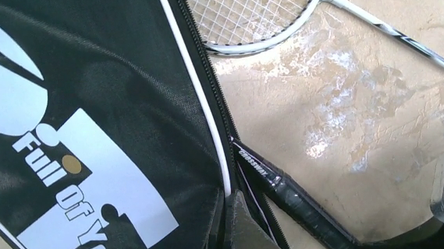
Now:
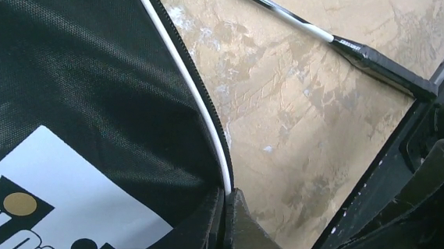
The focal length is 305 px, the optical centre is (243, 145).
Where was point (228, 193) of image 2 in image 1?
on the gripper
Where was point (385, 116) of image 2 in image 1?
out of view
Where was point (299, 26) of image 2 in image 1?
out of view
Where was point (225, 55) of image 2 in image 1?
[377, 94]
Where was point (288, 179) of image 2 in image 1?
[409, 210]
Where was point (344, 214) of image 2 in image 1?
out of view
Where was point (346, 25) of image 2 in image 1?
out of view
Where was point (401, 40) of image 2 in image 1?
out of view
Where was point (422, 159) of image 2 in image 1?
out of view
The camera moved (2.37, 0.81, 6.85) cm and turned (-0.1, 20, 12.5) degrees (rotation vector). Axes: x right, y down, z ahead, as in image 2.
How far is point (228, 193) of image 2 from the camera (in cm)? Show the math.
In image 1: it moves with the camera, so can't triangulate
Depth by eye: about 13.4 cm
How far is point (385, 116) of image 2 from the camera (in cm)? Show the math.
In image 1: out of view, so can't triangulate
Depth by eye: about 38.3 cm
